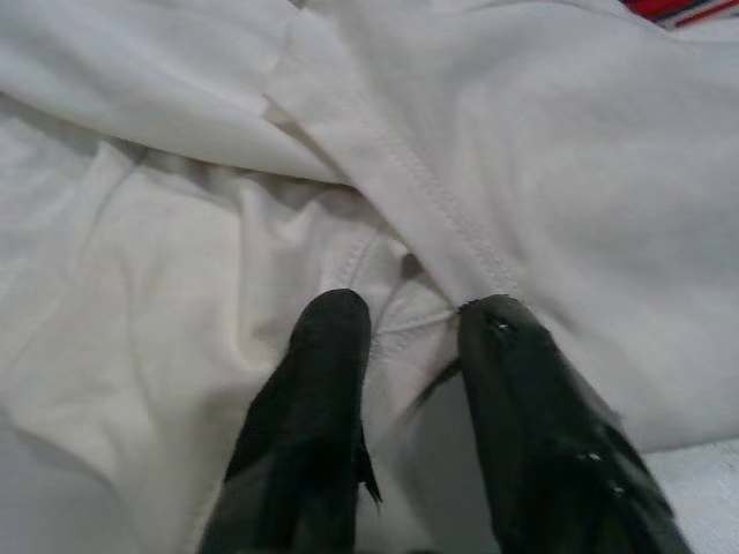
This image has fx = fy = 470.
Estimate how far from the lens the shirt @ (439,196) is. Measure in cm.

The shirt @ (439,196) lies at roughly 10.6 cm from the camera.

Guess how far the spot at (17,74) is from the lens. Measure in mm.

Seen from the camera, the spot at (17,74) lies at a depth of 137 mm.

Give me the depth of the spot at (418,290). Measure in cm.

The depth of the spot at (418,290) is 10.6 cm.

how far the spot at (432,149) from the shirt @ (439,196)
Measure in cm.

The real-world distance between the spot at (432,149) and the shirt @ (439,196) is approximately 1.2 cm.

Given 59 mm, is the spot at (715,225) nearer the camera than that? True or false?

false

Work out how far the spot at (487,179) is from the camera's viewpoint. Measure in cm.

The spot at (487,179) lies at roughly 10.5 cm from the camera.

